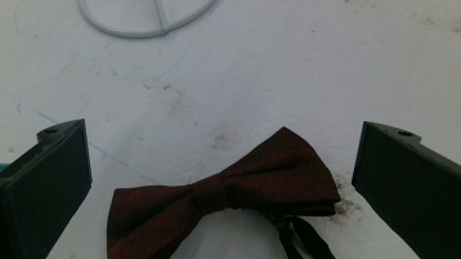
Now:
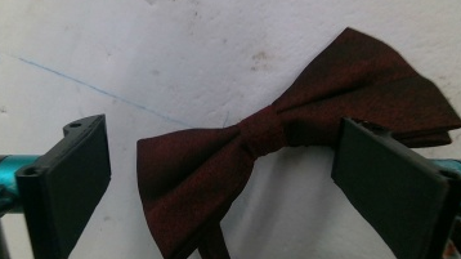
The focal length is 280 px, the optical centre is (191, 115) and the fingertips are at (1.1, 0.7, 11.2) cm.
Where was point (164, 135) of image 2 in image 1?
[136, 188]
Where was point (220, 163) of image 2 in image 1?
[173, 211]
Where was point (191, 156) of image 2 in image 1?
[153, 205]
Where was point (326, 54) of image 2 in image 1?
[265, 143]
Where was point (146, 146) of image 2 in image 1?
[120, 194]
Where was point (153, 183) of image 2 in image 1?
[119, 225]
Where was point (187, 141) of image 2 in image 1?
[152, 193]
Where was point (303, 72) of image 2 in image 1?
[248, 154]
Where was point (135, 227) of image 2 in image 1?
out of view
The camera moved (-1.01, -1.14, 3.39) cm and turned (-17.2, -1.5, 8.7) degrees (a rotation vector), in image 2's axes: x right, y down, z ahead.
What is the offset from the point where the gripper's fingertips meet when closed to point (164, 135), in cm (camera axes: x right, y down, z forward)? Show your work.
Same point in image 1: (136, 188)
Lens distortion: small
With the camera's turn undone = (136, 188) rotated by (17.2, 1.5, -8.7) degrees = (150, 109)
Parallax in y = 109 − 135 = -26 px
Pixels from centre = 109 − 115 = -6 px
Depth = (focal length × move down − pixels from centre × move ahead) / parallax = (280 × (-1.14) − (-6) × 3.39) / (-26) = (-319.2 − (-20.34)) / (-26) = -298.86 / (-26) = 11.5 cm
Right of the camera = (x − centre x) × depth / focal length = (164 − 191) × 11.5 / 280 = -1.1 cm
Down from the camera = (y − centre y) × depth / focal length = (135 − 115) × 11.5 / 280 = 0.8 cm
From the fingertips = (right, down, depth) − fingertips = (-1.1, 0.8, 11.5) − (1.1, 0.7, 11.2) = (-2.2, 0.1, 0.3) cm
Would closing now pinch that exact spot? maybe
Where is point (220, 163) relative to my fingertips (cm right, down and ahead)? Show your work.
Same point in image 1: (173, 211)
Lens distortion: small
With the camera's turn undone = (173, 211) rotated by (17.2, 1.5, -8.7) degrees = (189, 125)
Parallax in y = 125 − 163 = -38 px
Pixels from centre = 125 − 115 = 10 px
Depth = (focal length × move down − pixels from centre × move ahead) / parallax = (280 × (-1.14) − 10 × 3.39) / (-38) = (-319.2 − 33.9) / (-38) = -353.1 / (-38) = 9.3 cm
Right of the camera = (x − centre x) × depth / focal length = (220 − 191) × 9.3 / 280 = 1.0 cm
Down from the camera = (y − centre y) × depth / focal length = (163 − 115) × 9.3 / 280 = 1.6 cm
From the fingertips = (right, down, depth) − fingertips = (1.0, 1.6, 9.3) − (1.1, 0.7, 11.2) = (-0.1, 0.9, -1.9) cm
Would closing now pinch that exact spot? yes
